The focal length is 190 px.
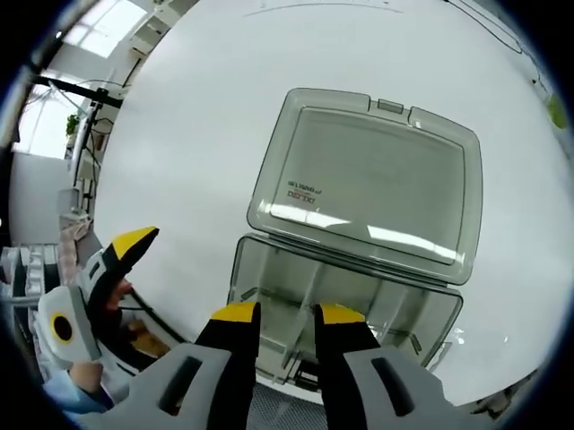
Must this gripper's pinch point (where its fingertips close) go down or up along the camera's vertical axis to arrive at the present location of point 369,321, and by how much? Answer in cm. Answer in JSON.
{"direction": "down", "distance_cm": 2.6}

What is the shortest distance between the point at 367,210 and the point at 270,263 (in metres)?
0.095

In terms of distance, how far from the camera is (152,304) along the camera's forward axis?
235 mm

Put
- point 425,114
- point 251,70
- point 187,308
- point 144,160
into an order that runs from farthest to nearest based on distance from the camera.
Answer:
point 144,160 → point 187,308 → point 251,70 → point 425,114

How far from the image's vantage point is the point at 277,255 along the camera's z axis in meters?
0.163

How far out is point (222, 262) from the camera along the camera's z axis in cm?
18.3

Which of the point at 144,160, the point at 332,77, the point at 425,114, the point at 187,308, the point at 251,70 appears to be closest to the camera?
the point at 425,114

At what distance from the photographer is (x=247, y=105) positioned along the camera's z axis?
17.8cm

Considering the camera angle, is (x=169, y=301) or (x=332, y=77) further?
(x=169, y=301)

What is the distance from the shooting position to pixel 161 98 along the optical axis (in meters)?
0.243

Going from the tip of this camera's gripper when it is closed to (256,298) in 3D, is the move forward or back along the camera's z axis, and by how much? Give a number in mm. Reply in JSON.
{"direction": "forward", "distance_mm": 44}

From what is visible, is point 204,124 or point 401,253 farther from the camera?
point 204,124

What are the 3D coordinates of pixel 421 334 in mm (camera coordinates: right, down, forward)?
(124, 108, 118)

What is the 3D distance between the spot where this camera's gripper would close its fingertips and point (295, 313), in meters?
0.039

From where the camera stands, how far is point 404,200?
0.356 feet

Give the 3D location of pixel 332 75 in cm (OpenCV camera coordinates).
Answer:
(4.5, -14.6, 14.8)

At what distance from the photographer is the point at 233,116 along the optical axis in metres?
0.183

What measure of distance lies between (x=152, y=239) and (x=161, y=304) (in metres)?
0.169

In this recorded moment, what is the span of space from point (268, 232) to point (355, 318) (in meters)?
0.076

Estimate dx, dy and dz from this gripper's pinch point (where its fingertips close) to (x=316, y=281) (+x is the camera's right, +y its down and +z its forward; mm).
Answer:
(20, -9, 26)

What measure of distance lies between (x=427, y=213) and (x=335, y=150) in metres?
0.078

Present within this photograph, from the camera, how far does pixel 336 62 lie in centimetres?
14.7

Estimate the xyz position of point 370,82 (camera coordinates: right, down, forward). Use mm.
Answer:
(81, -133, 136)

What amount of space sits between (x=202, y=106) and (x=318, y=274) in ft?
0.807

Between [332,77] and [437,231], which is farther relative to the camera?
[332,77]

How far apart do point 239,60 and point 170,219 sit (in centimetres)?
23.5

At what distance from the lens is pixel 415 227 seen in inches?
4.11
